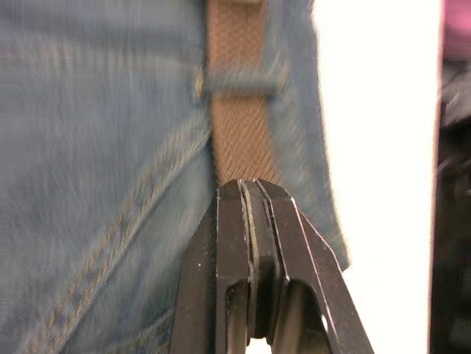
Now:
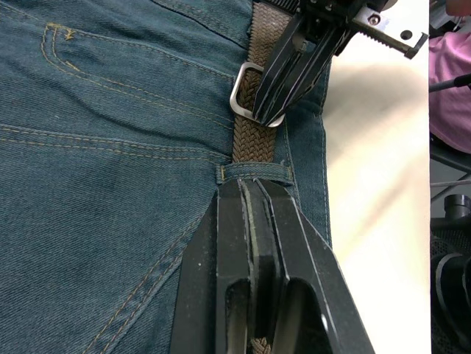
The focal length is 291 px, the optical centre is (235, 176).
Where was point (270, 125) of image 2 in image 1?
moved
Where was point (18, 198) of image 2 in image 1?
out of view
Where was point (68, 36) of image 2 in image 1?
out of view
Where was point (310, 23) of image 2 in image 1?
out of view
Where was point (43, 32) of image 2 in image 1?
out of view
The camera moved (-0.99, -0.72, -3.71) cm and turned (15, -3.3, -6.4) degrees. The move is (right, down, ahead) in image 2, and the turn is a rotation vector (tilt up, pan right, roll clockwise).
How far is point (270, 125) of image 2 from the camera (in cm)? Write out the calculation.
Match in image 1: it moved, so can't triangulate
Estimated depth ≈ 18.7 cm
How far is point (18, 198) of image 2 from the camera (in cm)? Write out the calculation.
Match in image 1: out of view, so can't triangulate
Estimated depth ≈ 14.7 cm
